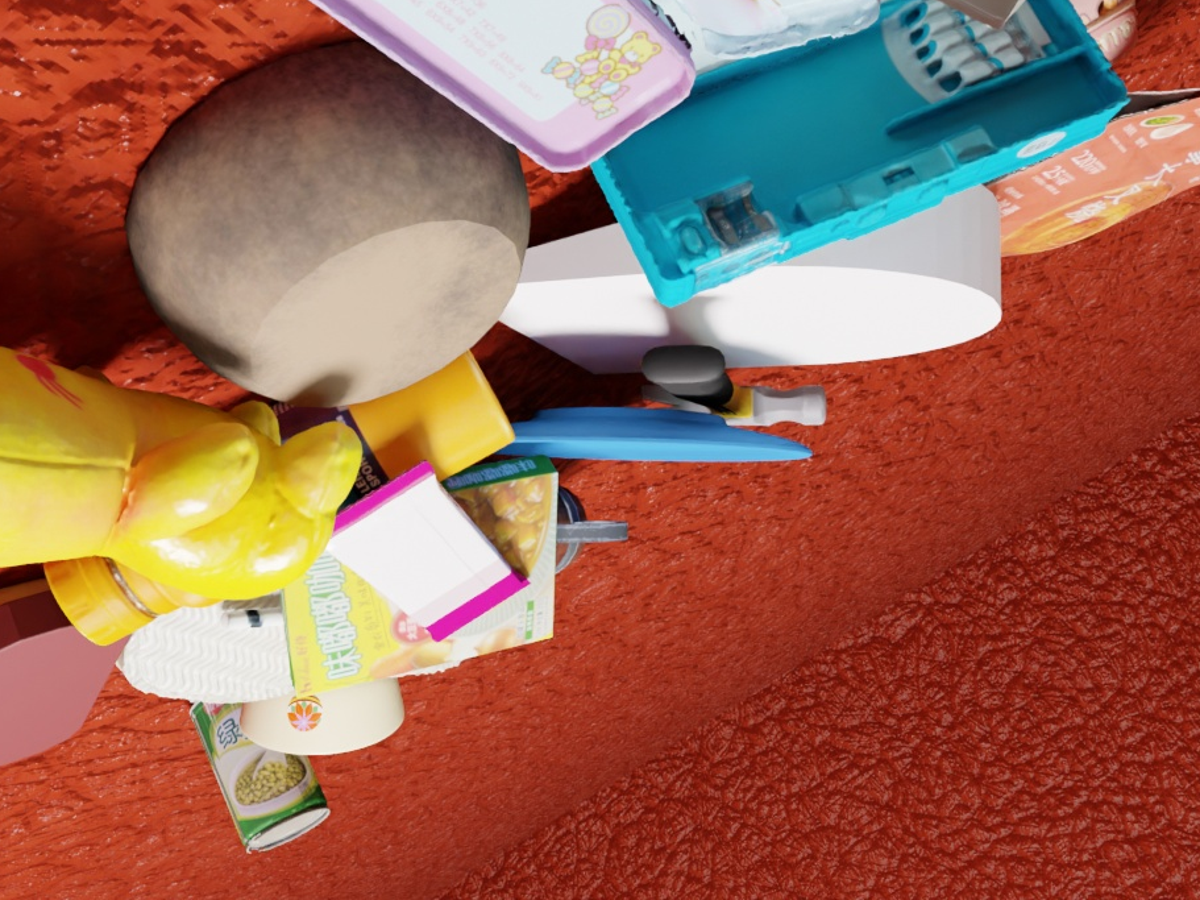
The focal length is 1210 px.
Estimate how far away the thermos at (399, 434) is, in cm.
61.9
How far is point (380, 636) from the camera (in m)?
0.724
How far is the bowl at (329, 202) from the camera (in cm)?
49.1
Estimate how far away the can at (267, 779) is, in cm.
92.3
